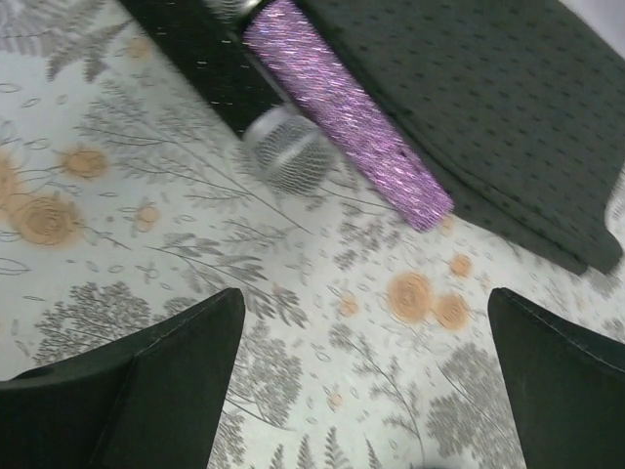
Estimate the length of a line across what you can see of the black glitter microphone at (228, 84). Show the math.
True size ≈ 4.0 cm
Edges: (208, 103), (256, 60)
Size in the image = sqrt((256 - 208)^2 + (103 - 60)^2) = 64 px
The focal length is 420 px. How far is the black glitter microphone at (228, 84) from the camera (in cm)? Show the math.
Depth = focal length * true size / size in the image = 420 * 4.0 / 64 = 26.2 cm
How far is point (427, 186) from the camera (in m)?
0.304
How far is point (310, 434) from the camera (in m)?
0.286
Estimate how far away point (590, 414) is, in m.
0.082
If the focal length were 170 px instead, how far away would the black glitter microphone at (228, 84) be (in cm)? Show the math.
Depth = focal length * true size / size in the image = 170 * 4.0 / 64 = 10.6 cm
